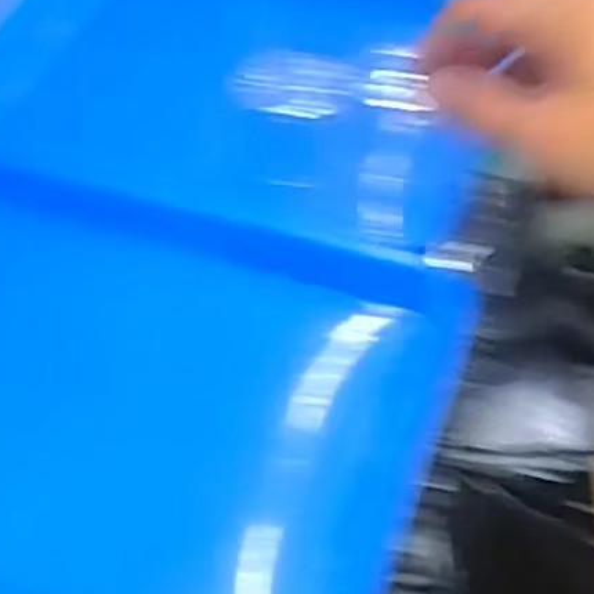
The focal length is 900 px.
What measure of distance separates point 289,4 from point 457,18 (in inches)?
9.79

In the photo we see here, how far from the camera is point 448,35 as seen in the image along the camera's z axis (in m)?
0.38

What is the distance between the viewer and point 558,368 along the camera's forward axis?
60.6 cm

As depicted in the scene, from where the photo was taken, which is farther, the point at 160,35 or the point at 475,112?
the point at 160,35

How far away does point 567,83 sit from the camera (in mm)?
337

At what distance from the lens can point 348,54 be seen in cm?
57.5

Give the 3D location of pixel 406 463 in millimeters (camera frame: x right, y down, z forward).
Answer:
(52, 79, 421)

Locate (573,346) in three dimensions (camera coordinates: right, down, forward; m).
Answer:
(0.191, 0.035, 0.624)

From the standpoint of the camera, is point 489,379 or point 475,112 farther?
point 489,379

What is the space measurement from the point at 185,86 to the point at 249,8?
0.08 meters

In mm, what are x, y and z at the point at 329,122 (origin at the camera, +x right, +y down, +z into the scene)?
(19, -103, 549)

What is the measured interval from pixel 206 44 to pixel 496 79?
0.884 ft

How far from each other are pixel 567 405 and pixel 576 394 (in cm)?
1.5

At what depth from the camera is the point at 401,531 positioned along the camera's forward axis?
395mm

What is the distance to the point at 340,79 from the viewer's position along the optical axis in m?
0.56

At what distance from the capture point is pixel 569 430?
546mm

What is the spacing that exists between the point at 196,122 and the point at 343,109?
0.09 metres

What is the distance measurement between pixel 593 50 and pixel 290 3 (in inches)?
12.23

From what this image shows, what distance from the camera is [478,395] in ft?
1.83

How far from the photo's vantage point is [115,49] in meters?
0.58
